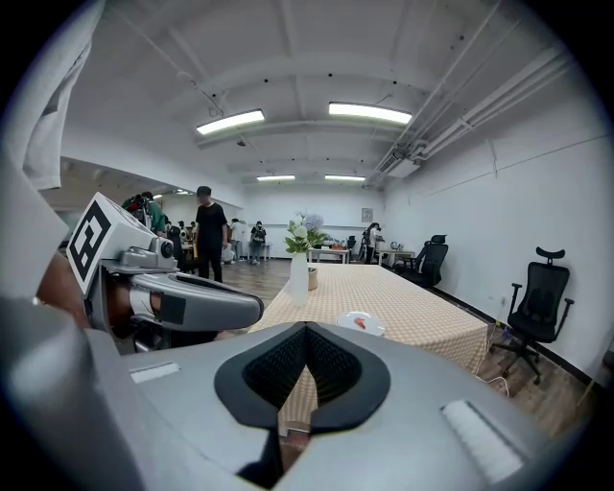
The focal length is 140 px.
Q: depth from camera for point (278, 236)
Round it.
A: Approx. 5.58 m
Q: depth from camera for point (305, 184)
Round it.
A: Approx. 5.36 m
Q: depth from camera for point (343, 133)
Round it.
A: Approx. 2.62 m
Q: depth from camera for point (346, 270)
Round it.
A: Approx. 1.17 m
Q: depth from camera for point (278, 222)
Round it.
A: Approx. 5.53 m
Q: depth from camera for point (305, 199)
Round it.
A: Approx. 5.41 m
